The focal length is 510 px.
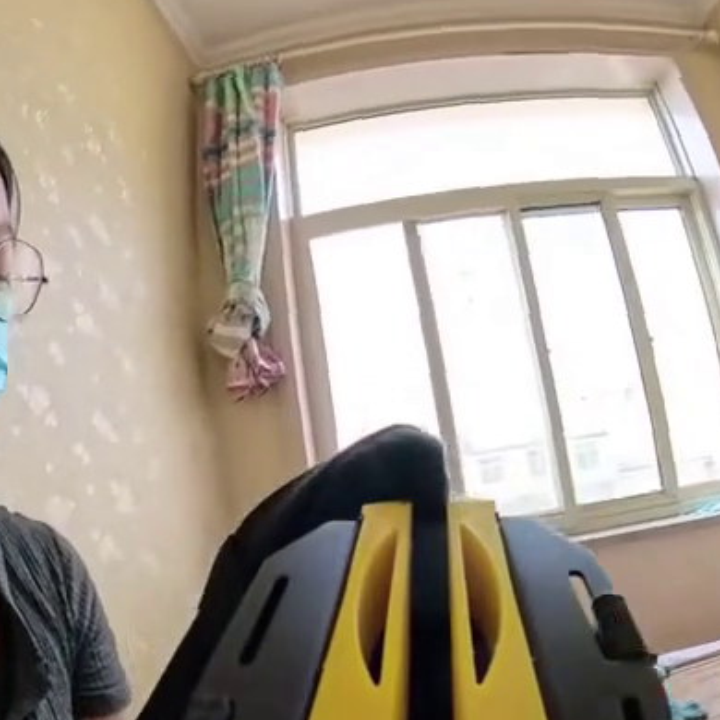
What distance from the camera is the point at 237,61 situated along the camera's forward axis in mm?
2331

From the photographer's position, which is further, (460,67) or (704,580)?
(460,67)

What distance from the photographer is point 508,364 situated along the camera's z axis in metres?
2.059

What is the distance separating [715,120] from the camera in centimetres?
200.5

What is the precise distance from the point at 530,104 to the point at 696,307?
127.7cm

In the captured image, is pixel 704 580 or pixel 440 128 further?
pixel 440 128

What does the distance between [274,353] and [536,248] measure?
1.192 meters

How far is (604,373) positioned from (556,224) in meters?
0.712

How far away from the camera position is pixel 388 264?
2.277 metres

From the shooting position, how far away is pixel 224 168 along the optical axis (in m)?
2.135

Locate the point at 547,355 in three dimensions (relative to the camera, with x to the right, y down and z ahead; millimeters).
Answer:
(751, -41, 2036)

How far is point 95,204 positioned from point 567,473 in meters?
1.867

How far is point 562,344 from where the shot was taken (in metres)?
2.050

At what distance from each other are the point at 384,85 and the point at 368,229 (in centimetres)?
75.5

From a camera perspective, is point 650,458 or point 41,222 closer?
point 41,222

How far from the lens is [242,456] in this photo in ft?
6.311

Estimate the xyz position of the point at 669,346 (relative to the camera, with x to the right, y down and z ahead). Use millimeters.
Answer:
(1294, -122, 1988)

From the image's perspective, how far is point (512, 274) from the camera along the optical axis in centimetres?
217.8

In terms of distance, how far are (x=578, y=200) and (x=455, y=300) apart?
74.7cm

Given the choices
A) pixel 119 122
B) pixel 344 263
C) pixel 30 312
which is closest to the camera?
pixel 30 312

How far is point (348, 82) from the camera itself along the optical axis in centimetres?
237.9

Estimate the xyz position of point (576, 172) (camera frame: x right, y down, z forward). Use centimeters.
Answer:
(96.7, -91.9, 228.2)

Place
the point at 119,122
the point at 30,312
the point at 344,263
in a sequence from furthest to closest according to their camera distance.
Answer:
1. the point at 344,263
2. the point at 119,122
3. the point at 30,312
